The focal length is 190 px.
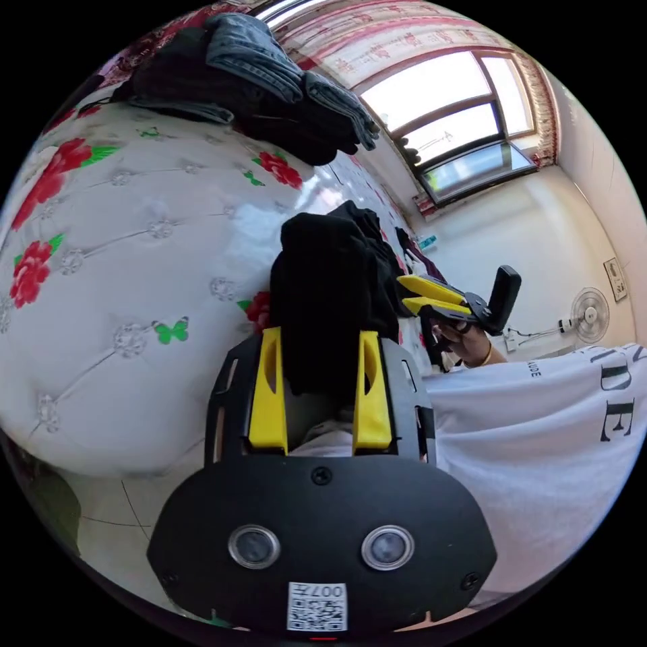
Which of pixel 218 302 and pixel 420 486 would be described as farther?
pixel 218 302

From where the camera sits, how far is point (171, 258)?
20.1 centimetres

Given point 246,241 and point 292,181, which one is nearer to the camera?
point 246,241

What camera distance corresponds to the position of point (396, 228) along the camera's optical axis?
4.760 feet

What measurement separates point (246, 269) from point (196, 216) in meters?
0.131

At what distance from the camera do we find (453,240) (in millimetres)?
2067

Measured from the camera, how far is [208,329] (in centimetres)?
22.3

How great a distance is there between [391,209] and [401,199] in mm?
834

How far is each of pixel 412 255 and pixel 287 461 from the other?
1.632 metres

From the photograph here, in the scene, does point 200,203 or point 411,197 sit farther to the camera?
point 411,197

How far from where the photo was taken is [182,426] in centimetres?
16.1

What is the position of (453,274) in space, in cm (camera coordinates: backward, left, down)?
(-209.6, -167.6, -71.6)

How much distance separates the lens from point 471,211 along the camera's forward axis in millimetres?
1818

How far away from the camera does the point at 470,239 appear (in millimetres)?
1898

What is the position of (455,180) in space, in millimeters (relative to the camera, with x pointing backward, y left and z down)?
(-1783, -1832, -2098)

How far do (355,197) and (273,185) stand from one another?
2.161 ft

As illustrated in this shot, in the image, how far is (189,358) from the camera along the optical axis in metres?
0.193
